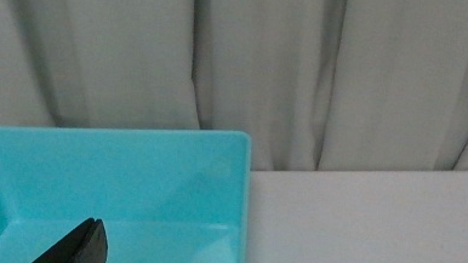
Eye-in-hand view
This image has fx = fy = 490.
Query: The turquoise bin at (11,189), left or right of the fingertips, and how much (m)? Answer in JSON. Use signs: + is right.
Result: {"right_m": -0.228}
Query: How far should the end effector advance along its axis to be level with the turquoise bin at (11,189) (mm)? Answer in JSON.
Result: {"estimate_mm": 277}
